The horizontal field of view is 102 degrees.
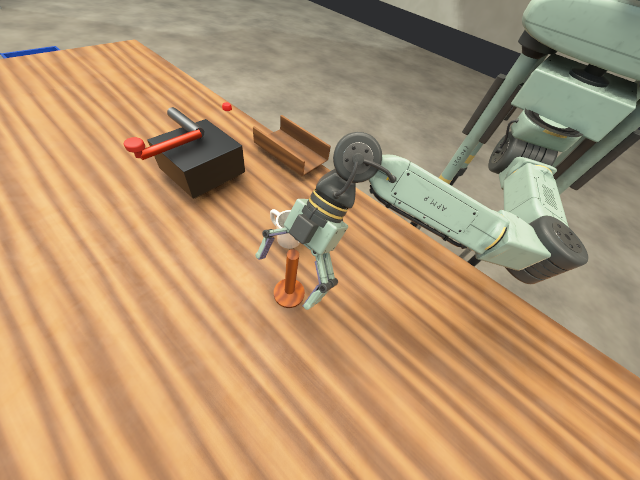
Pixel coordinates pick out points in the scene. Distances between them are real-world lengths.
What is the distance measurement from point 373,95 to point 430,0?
14.519ft

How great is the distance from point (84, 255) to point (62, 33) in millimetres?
4037

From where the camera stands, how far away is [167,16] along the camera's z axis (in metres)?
3.62

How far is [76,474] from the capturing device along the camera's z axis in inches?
14.65

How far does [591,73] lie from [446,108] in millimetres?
2967

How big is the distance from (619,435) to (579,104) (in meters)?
0.67

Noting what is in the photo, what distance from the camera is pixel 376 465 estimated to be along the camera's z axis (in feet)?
1.39

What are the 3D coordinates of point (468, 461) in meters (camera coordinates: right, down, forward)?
(0.253, 0.378, 0.444)

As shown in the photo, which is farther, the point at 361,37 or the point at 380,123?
the point at 361,37

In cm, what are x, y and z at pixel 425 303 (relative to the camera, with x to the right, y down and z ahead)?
(24.8, 14.9, 61.2)

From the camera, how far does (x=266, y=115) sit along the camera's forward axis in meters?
2.47

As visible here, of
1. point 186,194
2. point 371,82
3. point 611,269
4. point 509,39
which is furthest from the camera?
point 509,39

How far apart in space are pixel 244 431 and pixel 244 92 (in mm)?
2968

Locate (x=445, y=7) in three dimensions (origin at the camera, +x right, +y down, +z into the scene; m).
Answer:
(2.578, -4.776, 5.347)

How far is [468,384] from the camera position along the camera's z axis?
1.700ft

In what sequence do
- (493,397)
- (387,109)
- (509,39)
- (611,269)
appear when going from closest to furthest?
(493,397) < (611,269) < (387,109) < (509,39)

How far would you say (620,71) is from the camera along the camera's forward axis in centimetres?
51.0

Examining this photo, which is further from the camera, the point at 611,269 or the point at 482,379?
the point at 611,269

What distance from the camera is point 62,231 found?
0.59m

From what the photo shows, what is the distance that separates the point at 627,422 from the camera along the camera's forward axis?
20.36 inches

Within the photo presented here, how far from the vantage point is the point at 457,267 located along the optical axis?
68.9 cm

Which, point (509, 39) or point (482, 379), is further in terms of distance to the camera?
point (509, 39)

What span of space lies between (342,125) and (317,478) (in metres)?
2.63
